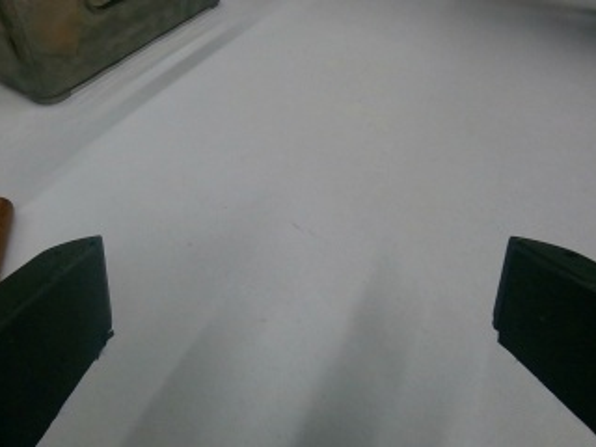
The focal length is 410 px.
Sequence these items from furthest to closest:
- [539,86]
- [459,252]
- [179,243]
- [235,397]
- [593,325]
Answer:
[539,86] > [459,252] > [179,243] > [235,397] > [593,325]

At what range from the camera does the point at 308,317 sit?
0.140m

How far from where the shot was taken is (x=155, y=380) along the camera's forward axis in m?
0.118

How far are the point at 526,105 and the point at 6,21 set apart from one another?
0.888 ft

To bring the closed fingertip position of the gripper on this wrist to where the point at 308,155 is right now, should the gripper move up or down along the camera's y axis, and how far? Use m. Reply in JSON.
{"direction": "up", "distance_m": 0.039}

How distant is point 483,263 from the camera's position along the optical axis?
169mm

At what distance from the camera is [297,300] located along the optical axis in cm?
14.3

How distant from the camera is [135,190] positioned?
0.523 ft

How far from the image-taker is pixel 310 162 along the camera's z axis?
0.187m

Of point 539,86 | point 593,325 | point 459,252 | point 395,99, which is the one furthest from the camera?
point 539,86

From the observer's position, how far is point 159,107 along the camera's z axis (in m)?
0.193

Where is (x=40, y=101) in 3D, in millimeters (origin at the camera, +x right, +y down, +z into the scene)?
(-120, -57, 178)

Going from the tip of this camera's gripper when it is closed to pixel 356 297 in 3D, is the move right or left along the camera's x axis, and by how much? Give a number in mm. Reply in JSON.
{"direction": "right", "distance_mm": 21}

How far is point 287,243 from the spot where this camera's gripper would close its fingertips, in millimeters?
44

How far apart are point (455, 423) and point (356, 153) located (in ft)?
0.392

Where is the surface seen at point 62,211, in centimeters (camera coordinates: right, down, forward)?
(-9.0, -0.5, 14.7)

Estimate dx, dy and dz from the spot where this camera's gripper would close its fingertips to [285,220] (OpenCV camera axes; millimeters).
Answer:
(-5, -9, 51)

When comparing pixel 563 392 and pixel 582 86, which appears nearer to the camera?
pixel 563 392

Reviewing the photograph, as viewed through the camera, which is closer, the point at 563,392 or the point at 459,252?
the point at 563,392

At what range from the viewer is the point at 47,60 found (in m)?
0.167

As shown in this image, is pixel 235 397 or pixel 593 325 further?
pixel 235 397

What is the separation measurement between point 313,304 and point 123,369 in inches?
2.57

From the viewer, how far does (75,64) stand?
0.592 ft

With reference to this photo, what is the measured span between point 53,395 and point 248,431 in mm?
62

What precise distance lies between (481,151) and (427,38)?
0.373ft

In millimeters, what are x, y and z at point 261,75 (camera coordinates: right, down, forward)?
(-21, -82, 224)

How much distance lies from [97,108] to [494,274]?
189 mm
